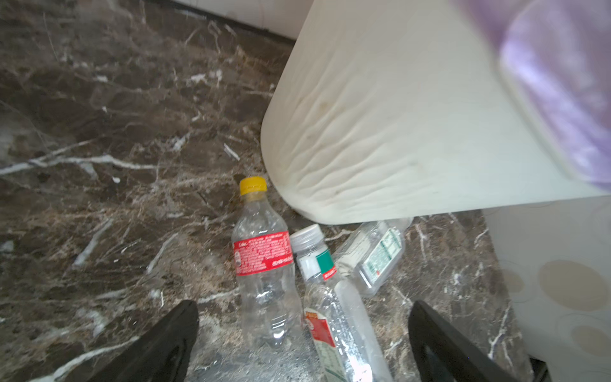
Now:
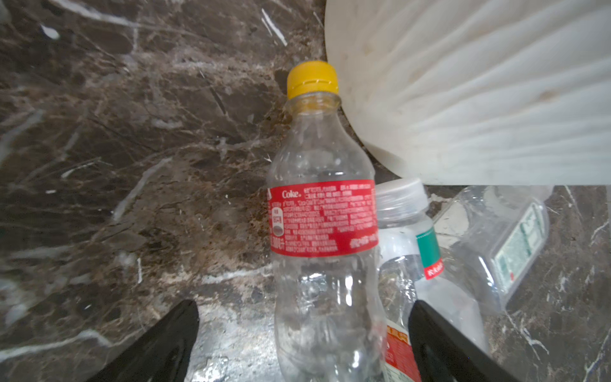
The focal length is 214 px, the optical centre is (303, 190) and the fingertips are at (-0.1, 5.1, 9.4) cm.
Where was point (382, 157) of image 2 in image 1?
[302, 212]
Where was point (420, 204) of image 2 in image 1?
[318, 238]
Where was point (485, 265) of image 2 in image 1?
[359, 267]
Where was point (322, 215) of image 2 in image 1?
[257, 252]
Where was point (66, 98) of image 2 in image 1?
[124, 211]
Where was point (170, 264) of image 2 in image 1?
[179, 293]
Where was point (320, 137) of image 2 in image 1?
[257, 214]
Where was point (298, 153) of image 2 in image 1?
[246, 223]
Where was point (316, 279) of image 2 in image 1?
[259, 285]
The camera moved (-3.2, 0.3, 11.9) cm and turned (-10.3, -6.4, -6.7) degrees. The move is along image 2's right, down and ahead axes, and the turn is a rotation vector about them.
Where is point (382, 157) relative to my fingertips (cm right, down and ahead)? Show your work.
Same point in image 1: (302, 212)
Lens distortion: small
Corrected for the turn = (302, 212) rotated by (10.3, 6.4, 6.7) degrees = (326, 175)
Disparity in x = 326 - 382 = -56 px
Pixels from centre = 326 - 303 = 23 px
Depth = (focal length · move right - pixels from centre · move ahead) / disparity = (214 · (-3.2) - 23 · 11.9) / (-56) = (-684.8 - 273.7) / (-56) = -958.5 / (-56) = 17.1 cm
Right of the camera ≈ 6.4 cm
Down from the camera ≈ -2.5 cm
Offset = (right, down, depth) - fingertips = (6.4, -2.5, 17.1) - (-0.1, 5.1, 9.4) = (6.5, -7.6, 7.7) cm
Between the fingers? no
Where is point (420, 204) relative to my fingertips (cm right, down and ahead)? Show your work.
Same point in image 1: (318, 238)
Lens distortion: small
Corrected for the turn = (318, 238) rotated by (10.3, 6.4, 6.7) degrees = (338, 202)
Disparity in x = 338 - 420 = -82 px
Pixels from centre = 338 - 303 = 35 px
Depth = (focal length · move right - pixels from centre · move ahead) / disparity = (214 · (-3.2) - 35 · 11.9) / (-82) = (-684.8 - 416.5) / (-82) = -1101.3 / (-82) = 13.4 cm
Right of the camera = (x - centre x) · depth / focal length = (420 - 303) · 13.4 / 214 = 7.3 cm
Down from the camera = (y - centre y) · depth / focal length = (204 - 190) · 13.4 / 214 = 0.9 cm
Offset = (right, down, depth) - fingertips = (7.3, 0.9, 13.4) - (-0.1, 5.1, 9.4) = (7.4, -4.2, 4.0) cm
Between the fingers? no
